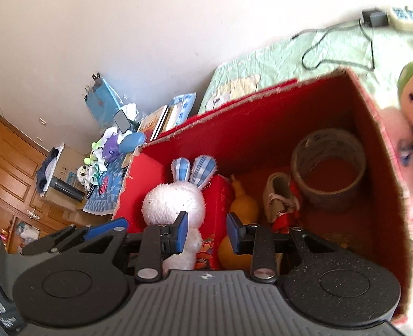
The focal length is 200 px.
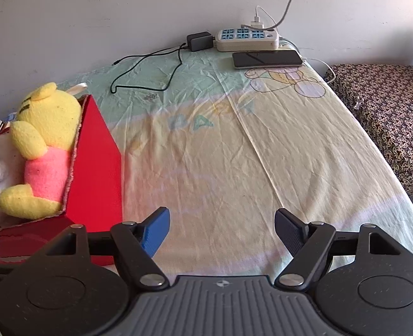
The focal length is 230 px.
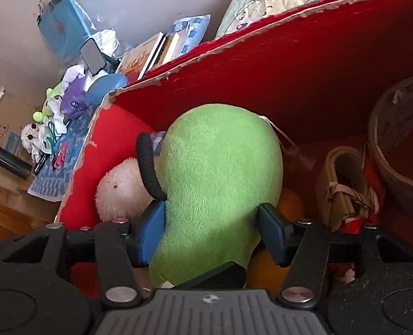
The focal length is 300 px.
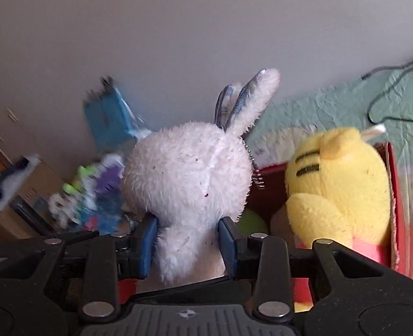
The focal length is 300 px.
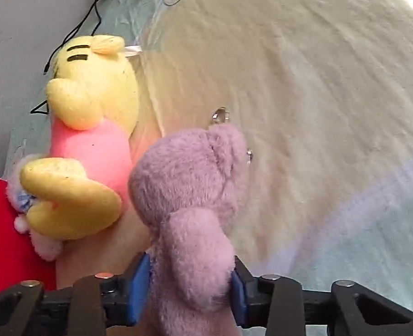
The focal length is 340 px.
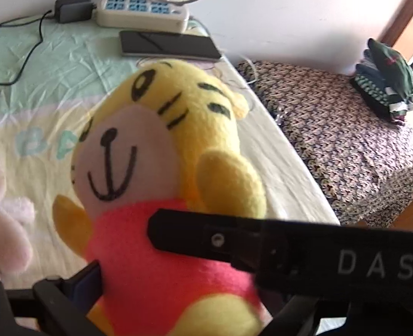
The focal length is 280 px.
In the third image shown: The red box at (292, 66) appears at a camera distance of 177 millimetres.
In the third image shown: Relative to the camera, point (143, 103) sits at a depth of 253 millimetres.
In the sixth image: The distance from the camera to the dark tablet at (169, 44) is 435 millimetres.
